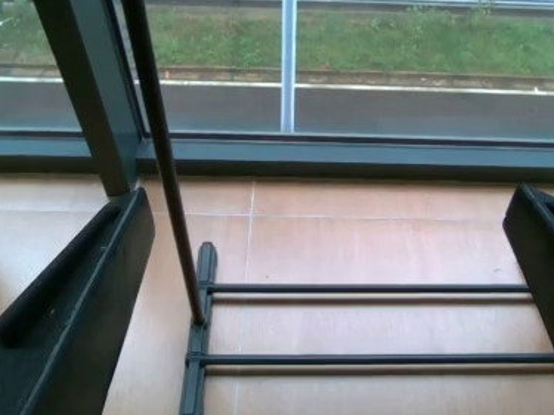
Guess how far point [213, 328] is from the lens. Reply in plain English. The camera is separated from point [213, 328] by 80.9 centimetres.
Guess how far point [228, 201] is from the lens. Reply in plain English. The camera is separated from point [228, 201] by 102.0 centimetres.
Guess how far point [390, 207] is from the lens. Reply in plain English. The camera is separated from point [390, 207] by 101.8 centimetres.
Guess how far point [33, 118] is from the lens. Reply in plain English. The camera is separated from point [33, 118] by 114.5 centimetres.
